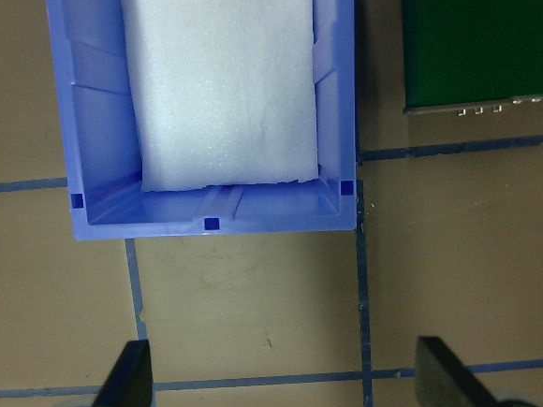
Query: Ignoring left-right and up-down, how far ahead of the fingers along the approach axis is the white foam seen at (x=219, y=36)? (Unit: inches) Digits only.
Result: 9.7
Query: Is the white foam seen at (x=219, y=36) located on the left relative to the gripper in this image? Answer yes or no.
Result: yes
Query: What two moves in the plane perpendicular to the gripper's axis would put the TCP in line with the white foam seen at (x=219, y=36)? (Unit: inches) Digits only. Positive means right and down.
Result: (-1.5, -6.7)
